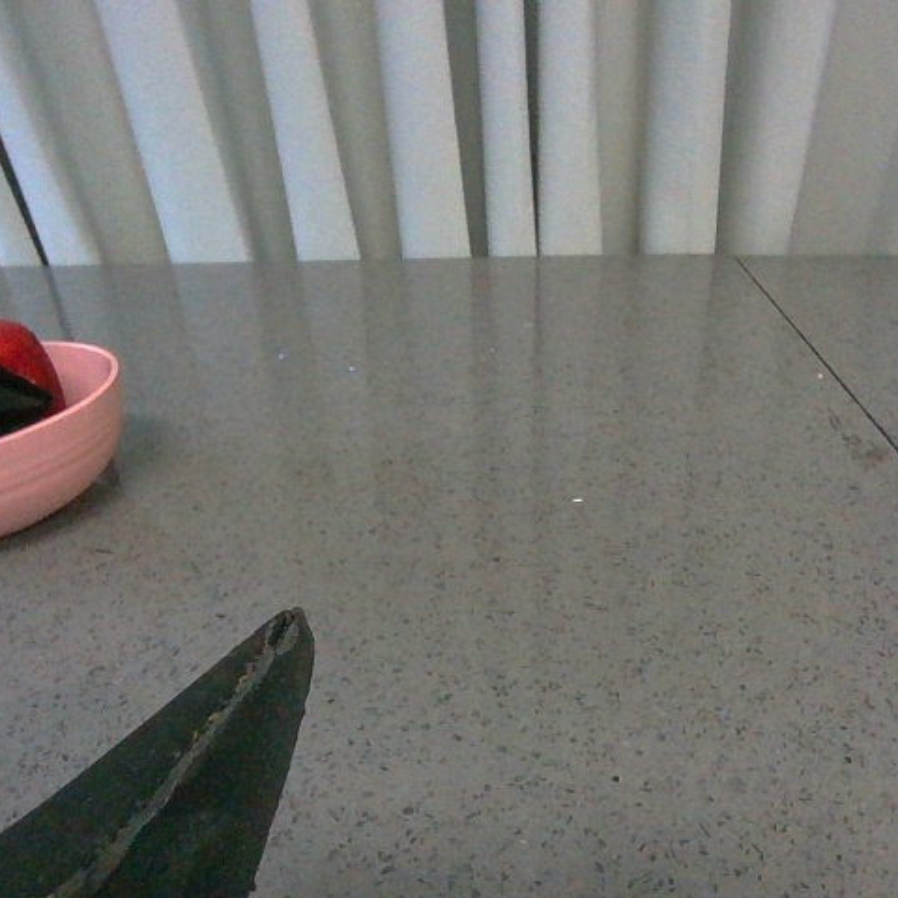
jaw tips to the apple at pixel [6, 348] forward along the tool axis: 238 millimeters
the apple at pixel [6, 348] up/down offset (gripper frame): down by 55 millimeters
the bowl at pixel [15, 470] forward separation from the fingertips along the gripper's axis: 176 millimeters
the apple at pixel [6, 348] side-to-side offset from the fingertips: left by 247 millimeters
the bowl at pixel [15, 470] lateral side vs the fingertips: left
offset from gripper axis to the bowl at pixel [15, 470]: left by 214 millimeters, then down by 82 millimeters
